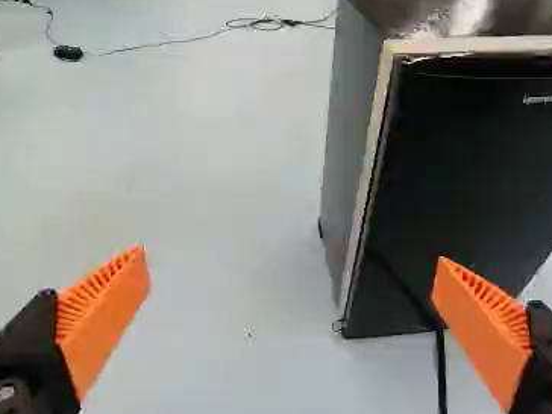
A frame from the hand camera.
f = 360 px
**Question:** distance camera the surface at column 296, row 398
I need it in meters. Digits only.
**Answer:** 0.91

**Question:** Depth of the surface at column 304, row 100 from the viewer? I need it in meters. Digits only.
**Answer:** 1.99

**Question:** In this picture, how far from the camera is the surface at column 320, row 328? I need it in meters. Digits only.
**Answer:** 1.04

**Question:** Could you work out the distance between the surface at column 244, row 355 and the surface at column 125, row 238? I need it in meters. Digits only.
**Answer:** 0.60

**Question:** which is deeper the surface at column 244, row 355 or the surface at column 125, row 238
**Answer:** surface at column 125, row 238

